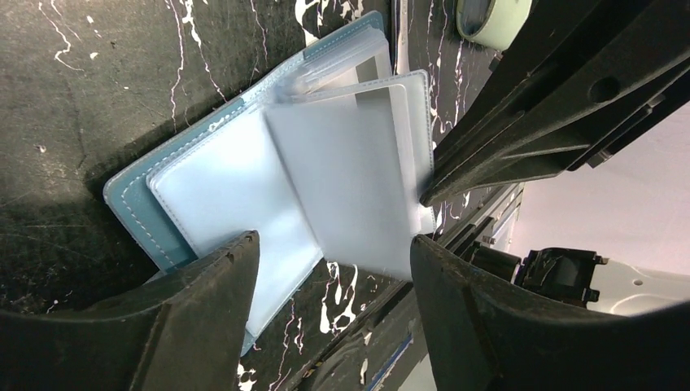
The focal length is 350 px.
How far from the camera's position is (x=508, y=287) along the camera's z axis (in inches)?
3.52

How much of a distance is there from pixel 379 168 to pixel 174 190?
0.251 feet

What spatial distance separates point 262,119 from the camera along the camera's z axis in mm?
140

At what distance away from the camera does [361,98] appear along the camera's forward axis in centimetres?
12.7

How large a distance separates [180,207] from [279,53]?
7.8cm

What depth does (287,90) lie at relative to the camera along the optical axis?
0.478ft

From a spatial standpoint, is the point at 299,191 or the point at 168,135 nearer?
the point at 168,135

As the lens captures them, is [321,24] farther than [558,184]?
No

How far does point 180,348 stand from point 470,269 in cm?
7.9

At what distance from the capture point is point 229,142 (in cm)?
13.0

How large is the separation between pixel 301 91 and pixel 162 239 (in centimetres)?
7.9

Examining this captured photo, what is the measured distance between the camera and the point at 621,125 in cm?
15.2

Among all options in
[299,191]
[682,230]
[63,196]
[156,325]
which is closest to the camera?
[156,325]

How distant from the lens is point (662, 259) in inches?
22.20

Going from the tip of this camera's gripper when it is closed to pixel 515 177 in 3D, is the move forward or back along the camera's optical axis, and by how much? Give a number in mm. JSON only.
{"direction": "forward", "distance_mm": 28}

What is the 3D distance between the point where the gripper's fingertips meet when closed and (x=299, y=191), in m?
0.03

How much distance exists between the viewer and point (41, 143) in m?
0.09

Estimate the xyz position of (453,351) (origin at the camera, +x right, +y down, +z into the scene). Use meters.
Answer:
(0.032, 0.042, 0.096)

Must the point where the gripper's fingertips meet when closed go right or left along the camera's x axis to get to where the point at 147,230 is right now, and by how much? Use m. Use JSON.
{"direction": "left", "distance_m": 0.059}

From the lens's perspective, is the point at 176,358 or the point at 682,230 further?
the point at 682,230

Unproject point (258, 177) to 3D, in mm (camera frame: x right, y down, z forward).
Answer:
(-33, -9, 144)

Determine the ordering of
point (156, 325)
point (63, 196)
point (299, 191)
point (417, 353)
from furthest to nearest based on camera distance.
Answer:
1. point (417, 353)
2. point (299, 191)
3. point (63, 196)
4. point (156, 325)

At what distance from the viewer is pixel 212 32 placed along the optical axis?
124 mm

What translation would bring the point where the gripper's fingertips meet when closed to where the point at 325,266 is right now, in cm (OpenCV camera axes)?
(-0.6, 2.4, 6.6)

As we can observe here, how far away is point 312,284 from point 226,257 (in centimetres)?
10.4

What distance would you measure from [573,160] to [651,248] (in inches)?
22.67

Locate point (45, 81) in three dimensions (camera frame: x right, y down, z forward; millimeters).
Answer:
(-77, -31, 92)
